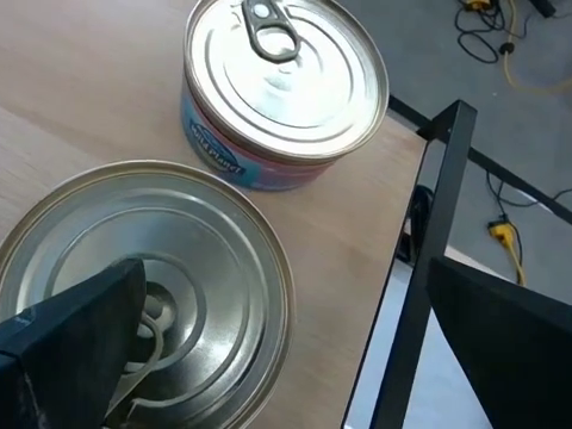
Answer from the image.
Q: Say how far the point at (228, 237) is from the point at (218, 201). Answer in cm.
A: 1.2 centimetres.
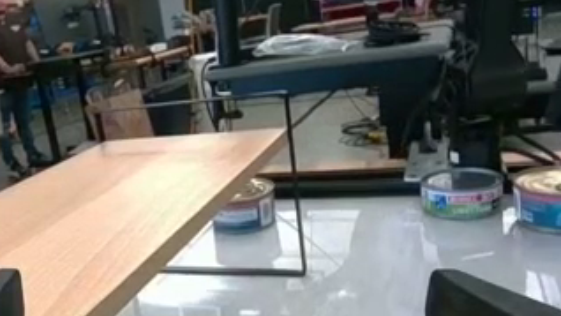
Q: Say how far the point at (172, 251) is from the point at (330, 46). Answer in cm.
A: 94.4 centimetres.
